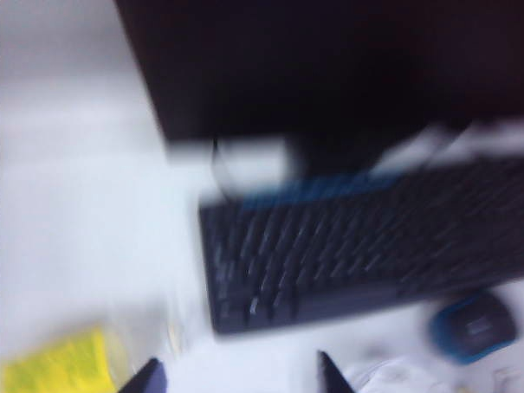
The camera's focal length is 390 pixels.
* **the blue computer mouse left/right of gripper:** right
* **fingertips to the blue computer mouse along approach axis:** 210 mm
